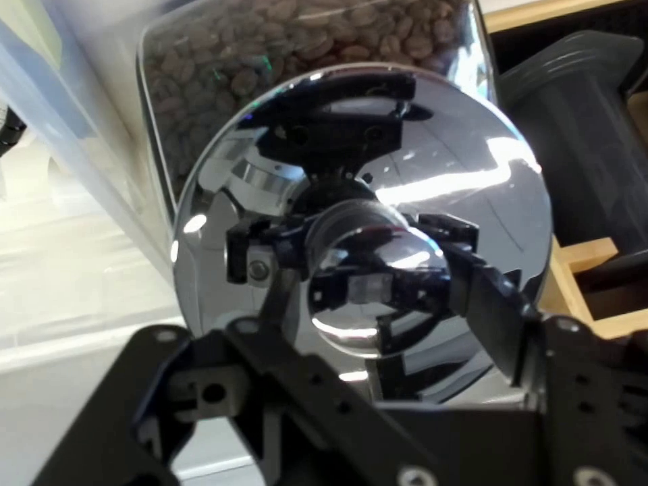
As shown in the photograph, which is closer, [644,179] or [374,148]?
[374,148]

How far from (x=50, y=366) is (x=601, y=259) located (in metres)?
0.37

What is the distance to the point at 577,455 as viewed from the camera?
0.251 feet

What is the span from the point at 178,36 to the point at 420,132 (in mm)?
97

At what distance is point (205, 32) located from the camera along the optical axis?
0.18 m

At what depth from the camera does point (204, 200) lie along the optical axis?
6.35 inches

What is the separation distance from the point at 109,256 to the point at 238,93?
9.65 inches

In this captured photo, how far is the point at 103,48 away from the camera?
0.788ft

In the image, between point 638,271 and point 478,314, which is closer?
point 478,314

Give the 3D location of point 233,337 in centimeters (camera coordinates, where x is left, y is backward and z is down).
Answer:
(2.2, -11.6, 2.2)

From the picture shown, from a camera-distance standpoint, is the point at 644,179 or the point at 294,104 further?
the point at 644,179

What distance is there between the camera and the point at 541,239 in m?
0.18

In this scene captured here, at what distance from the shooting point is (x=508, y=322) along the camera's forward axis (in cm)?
14.7

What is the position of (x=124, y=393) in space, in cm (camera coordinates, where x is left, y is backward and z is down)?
(3.9, -9.4, 2.9)

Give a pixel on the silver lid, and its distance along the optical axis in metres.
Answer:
(204, 268), 0.168 metres

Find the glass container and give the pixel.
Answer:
[287, 47]

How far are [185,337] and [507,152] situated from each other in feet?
0.38

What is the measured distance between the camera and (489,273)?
150 millimetres

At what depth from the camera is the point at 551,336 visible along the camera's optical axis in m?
0.13
